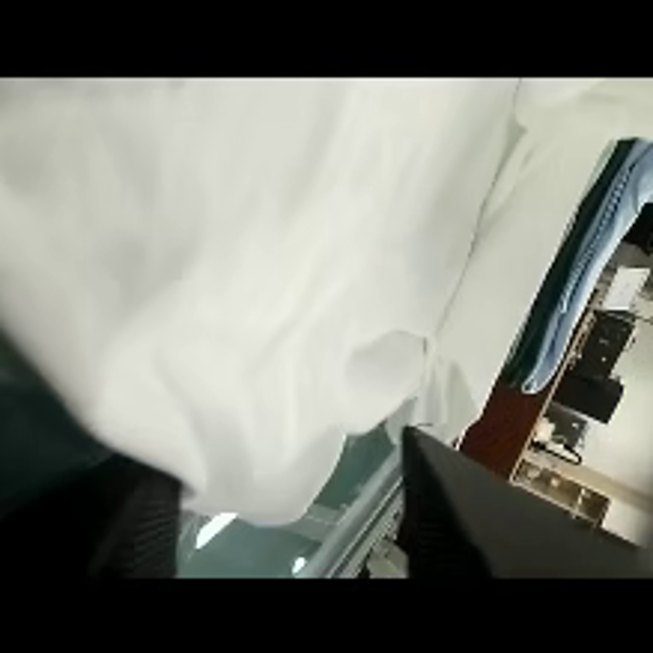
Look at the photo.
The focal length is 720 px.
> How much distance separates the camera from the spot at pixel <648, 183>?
Roughly 33.0 in.
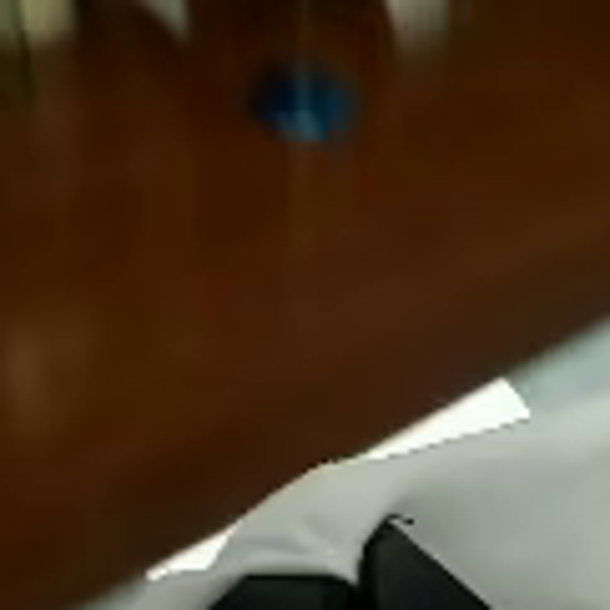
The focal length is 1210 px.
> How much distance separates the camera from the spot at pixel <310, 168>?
Roughly 123.4 in.
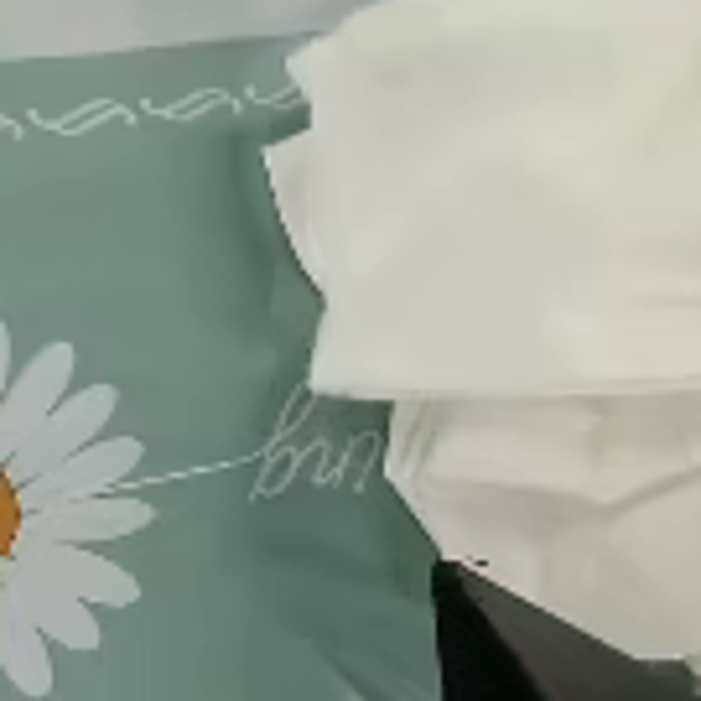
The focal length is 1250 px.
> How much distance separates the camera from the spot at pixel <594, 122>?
Roughly 17.2 in.
